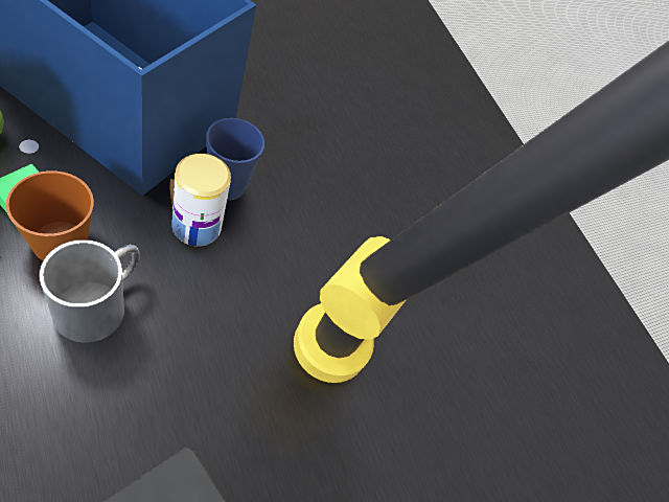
Does the surface at (461, 356) sit beyond the 100 centimeters mark from the camera?
=> no
Range to the cup seen at (237, 147)? Round it. Use a full sentence.
=> From the look of it, the cup seen at (237, 147) is 84 centimeters from the camera.
Of the surface at (58, 122) and the can seen at (200, 199), which one is farther from the camera? Use a full sentence.
=> Measured from the camera, the farther of the can seen at (200, 199) and the surface at (58, 122) is the surface at (58, 122).
Tell me the distance from the viewpoint to the mug seen at (86, 282). Round it. Use a full sentence.
=> The range from the camera to the mug seen at (86, 282) is 73 centimeters.
Tell me the distance from the viewpoint to the surface at (260, 362). Round it. Use a full sentence.
=> From where the picture was taken, the surface at (260, 362) is about 74 centimeters away.
What depth does the camera see the surface at (225, 192) at? Round it. Use a full sentence.
=> From the viewpoint of this photo, the surface at (225, 192) is 72 centimeters away.
What's the as-the-crow-flies distance from the surface at (225, 192) to the cup seen at (237, 147)? Round it. Use a full sentence.
=> The surface at (225, 192) and the cup seen at (237, 147) are 14 centimeters apart.
